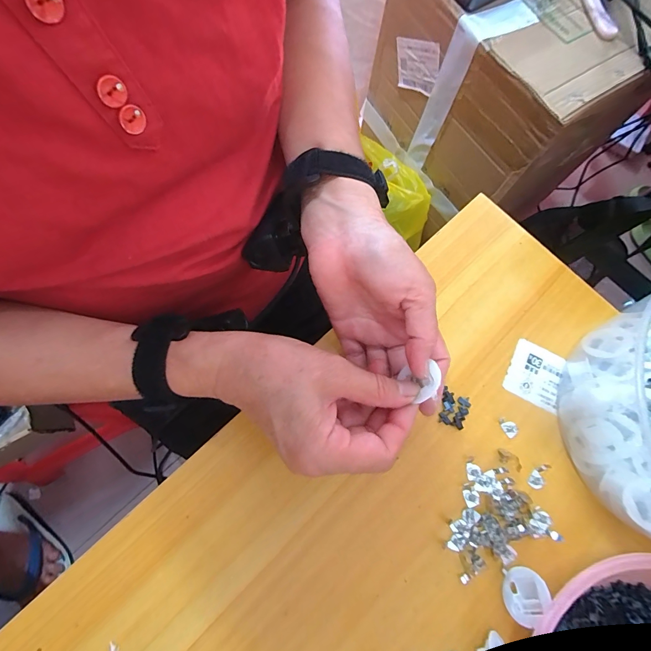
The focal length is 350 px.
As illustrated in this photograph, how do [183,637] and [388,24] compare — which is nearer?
[183,637]

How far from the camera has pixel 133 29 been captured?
15.4cm

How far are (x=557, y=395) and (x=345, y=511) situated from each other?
201mm

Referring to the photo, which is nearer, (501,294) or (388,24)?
(501,294)

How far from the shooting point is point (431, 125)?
1.878 ft

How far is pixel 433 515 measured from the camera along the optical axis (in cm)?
26.5

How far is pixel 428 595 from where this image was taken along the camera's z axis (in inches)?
9.82

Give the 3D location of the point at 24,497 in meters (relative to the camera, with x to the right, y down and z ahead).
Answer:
(-0.605, 0.347, 0.695)

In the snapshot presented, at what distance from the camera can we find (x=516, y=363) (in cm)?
30.0

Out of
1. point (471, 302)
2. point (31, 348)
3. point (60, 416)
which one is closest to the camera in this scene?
point (31, 348)

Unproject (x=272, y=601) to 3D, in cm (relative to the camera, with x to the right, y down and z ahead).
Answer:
(-3.7, 19.6, 24.5)

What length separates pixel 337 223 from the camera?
219 mm

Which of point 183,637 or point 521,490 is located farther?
point 521,490

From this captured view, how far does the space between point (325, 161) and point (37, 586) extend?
891 mm

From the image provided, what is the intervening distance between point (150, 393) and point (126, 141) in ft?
0.455

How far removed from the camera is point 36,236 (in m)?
0.183

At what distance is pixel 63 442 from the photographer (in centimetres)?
69.4

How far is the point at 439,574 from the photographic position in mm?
253

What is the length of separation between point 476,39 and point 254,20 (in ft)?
1.244

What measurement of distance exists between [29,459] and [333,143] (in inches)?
31.75

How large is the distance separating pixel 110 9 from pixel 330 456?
0.228 metres

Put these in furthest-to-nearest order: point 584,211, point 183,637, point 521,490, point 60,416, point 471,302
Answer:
point 584,211
point 60,416
point 471,302
point 521,490
point 183,637

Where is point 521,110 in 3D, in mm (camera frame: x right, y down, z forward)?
(247, -270, 436)
